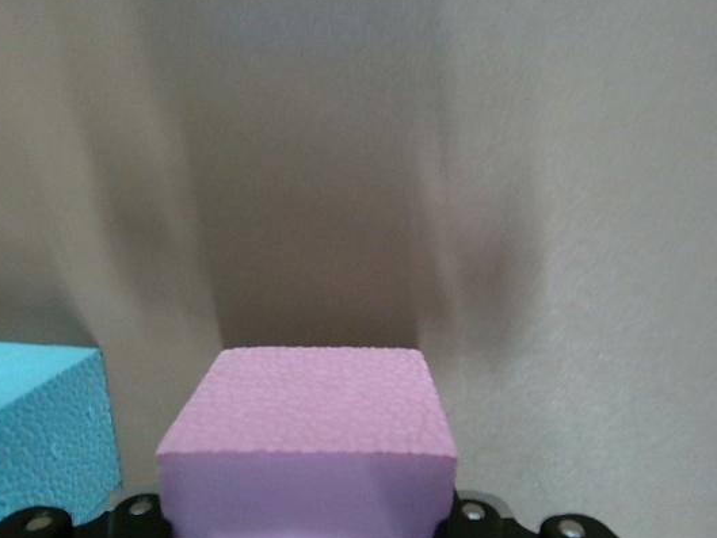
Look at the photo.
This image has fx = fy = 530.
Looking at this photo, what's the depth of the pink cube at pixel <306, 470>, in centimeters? Roughly 10.2 centimeters from the viewpoint.
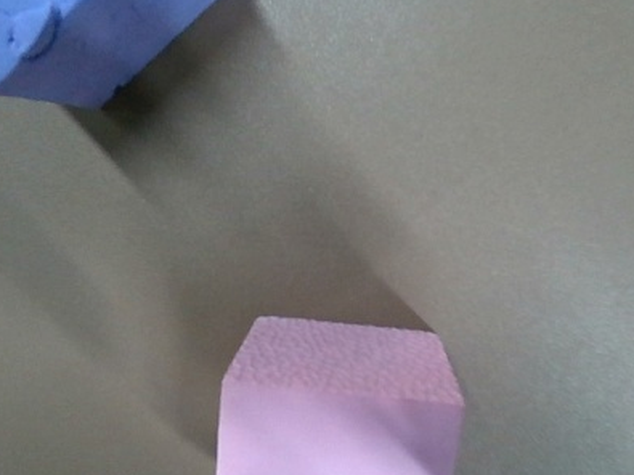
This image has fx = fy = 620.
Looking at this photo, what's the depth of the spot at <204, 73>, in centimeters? Roughly 19.8 centimeters from the viewpoint.
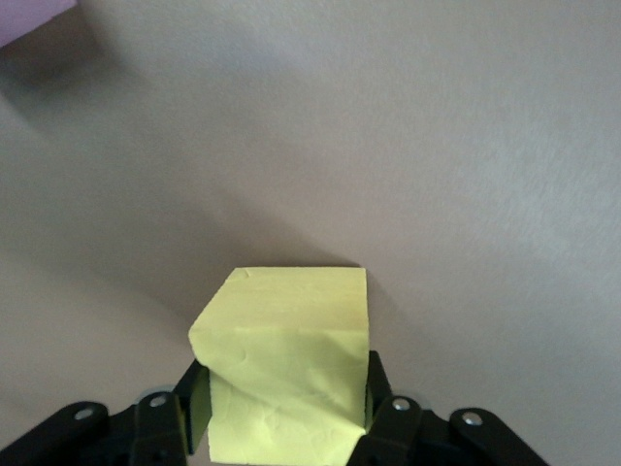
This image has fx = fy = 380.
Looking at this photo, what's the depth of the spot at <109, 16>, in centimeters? Roughly 16.2 centimeters from the viewpoint.
